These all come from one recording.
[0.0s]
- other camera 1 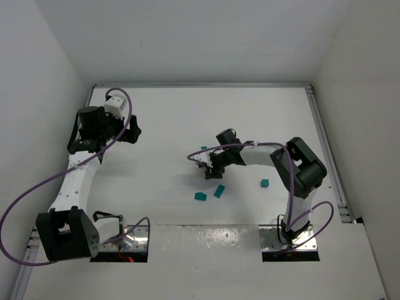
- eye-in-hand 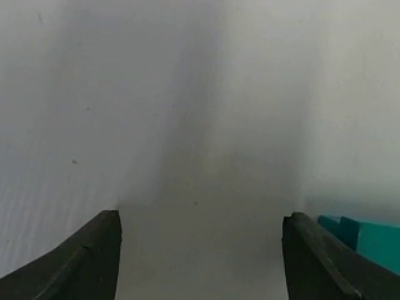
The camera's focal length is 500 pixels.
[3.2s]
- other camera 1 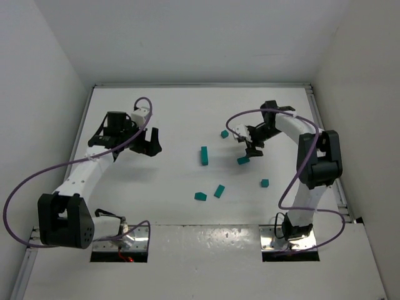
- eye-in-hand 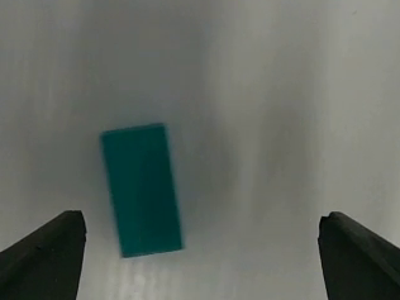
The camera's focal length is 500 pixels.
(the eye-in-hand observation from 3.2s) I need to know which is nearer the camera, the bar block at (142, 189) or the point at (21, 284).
The point at (21, 284).
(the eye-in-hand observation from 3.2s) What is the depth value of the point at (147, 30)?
19.3 cm.
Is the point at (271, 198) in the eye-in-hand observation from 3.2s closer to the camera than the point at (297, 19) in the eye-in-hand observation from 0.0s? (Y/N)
N.
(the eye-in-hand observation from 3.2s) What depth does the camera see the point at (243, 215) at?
20.6 cm.
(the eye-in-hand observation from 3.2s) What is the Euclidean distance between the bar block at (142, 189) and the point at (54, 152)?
3.8 cm.
